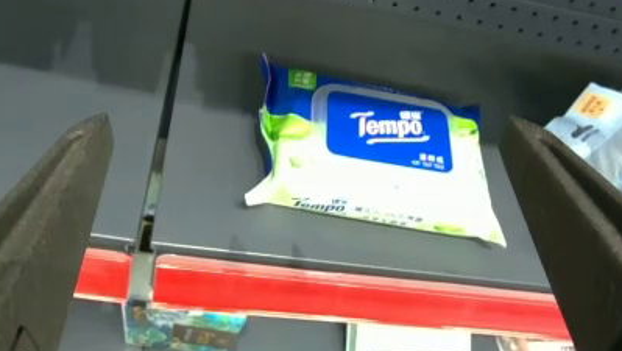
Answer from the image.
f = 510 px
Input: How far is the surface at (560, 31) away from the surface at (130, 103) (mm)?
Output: 483 mm
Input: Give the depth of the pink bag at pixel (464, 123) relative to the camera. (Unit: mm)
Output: There isn't a pink bag in this view.
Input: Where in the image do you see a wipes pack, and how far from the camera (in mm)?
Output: (382, 166), 375 mm
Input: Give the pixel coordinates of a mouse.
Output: I'd need a view that shows the mouse, and this one doesn't.
